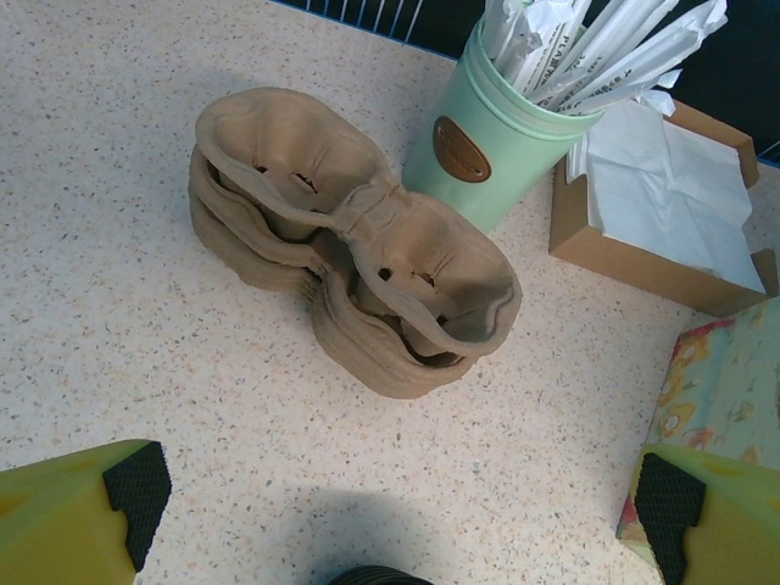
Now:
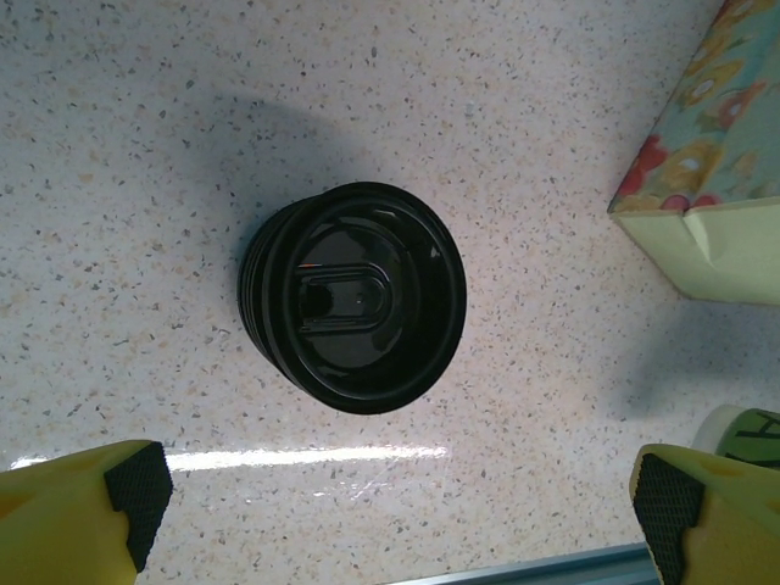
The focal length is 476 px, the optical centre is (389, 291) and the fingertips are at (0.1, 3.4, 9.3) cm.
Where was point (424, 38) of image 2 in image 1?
[435, 419]
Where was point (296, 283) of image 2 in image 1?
out of view
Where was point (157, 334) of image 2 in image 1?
out of view
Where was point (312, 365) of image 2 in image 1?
out of view
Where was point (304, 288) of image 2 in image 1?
out of view
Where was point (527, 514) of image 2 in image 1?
out of view
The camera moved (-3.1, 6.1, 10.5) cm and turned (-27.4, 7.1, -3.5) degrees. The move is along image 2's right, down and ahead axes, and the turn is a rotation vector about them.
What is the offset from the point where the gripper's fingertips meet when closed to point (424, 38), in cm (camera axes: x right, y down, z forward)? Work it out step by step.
Match in image 1: (435, 419)
Lens distortion: small
Without the rotation = (435, 419) rotated by (27.4, -7.1, 3.5) degrees = (374, 187)
Shift in y = 187 − 38 = 149 px
Pixels from centre = 187 − 291 = -104 px
Depth = (focal length × move down − pixels from centre × move ahead) ÷ shift = (476 × 6.1 − (-104) × 10.5) ÷ 149 = (2903.6 − (-1092)) ÷ 149 = 3995.6 ÷ 149 = 26.8 cm
Right of the camera ≈ 2.0 cm
Down from the camera ≈ -14.4 cm
Offset = (right, down, depth) − fingertips = (2.0, -14.4, 26.8) − (0.1, 3.4, 9.3) = (1.9, -17.8, 17.5) cm
Would closing now pinch that exact spot? no
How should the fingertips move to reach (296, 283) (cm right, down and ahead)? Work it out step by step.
Match in image 1: out of view, so can't triangulate
Depth by eye ≈ 18.2 cm
Right of the camera = (x − centre x) × depth ÷ focal length = (296 − 389) × 18.2 ÷ 476 = -3.6 cm
Down from the camera = (y − centre y) × depth ÷ focal length = (283 − 291) × 18.2 ÷ 476 = -0.3 cm
Offset = (right, down, depth) − fingertips = (-3.6, -0.3, 18.2) − (0.1, 3.4, 9.3) = (-3.7, -3.7, 8.9) cm
Would closing now pinch that exact spot? no
